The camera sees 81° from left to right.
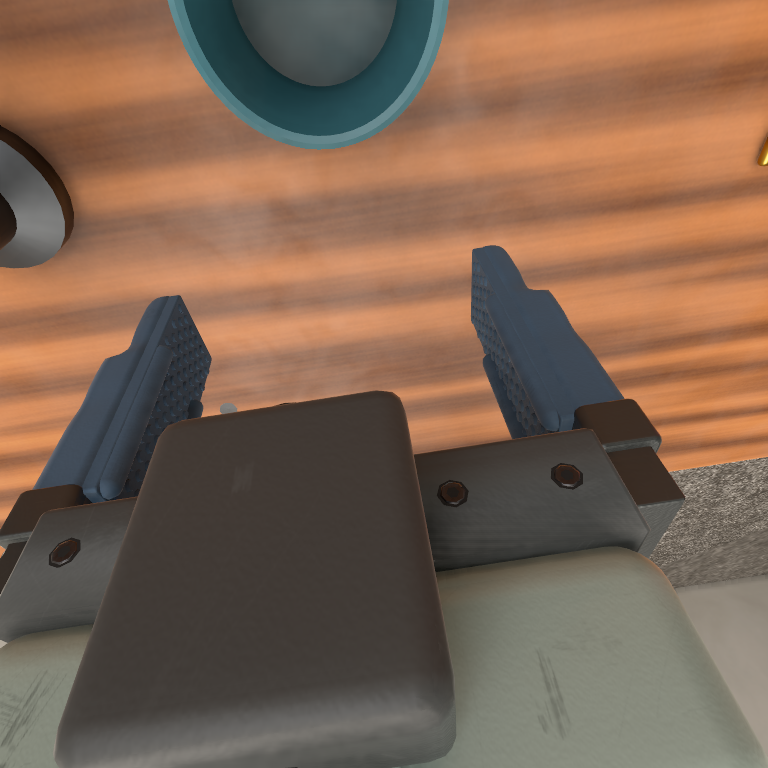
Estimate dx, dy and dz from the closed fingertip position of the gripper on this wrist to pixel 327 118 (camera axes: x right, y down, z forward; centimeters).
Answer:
(-0.3, -6.7, 0.4)

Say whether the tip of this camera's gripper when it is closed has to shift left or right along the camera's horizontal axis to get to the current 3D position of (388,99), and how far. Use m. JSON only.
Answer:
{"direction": "right", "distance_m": 0.019}

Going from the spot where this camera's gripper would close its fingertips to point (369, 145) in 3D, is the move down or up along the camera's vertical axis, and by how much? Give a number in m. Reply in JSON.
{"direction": "up", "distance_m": 0.089}

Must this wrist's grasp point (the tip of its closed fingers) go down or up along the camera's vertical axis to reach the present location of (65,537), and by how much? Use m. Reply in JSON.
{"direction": "down", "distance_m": 0.051}

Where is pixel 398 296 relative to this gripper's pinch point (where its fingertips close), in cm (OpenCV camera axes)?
(2.6, -2.7, 12.2)

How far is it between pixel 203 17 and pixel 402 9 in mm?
74

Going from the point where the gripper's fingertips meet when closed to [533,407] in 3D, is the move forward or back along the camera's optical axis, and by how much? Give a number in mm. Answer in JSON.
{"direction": "back", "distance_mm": 57}

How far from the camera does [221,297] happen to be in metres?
0.265

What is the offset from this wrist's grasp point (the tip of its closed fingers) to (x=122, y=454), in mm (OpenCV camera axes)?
(-40, 42, -56)

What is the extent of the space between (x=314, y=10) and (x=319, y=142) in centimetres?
7.6

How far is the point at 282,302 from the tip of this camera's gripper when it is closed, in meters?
0.127

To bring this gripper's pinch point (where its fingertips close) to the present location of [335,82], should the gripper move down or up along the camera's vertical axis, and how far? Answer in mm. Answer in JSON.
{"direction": "up", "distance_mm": 103}

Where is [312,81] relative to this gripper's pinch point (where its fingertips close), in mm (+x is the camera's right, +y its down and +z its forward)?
(-13, -103, 38)

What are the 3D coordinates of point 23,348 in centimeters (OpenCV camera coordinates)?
(-22.1, -2.2, 27.6)

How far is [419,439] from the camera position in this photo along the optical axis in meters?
0.373

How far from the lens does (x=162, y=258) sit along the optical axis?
24.6 centimetres

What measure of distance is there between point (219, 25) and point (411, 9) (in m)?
0.065

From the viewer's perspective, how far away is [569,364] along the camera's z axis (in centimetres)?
10.0

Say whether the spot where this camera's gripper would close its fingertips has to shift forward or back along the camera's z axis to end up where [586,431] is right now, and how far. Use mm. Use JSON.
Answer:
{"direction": "back", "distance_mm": 80}

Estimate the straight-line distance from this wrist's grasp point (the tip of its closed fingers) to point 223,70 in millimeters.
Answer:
79
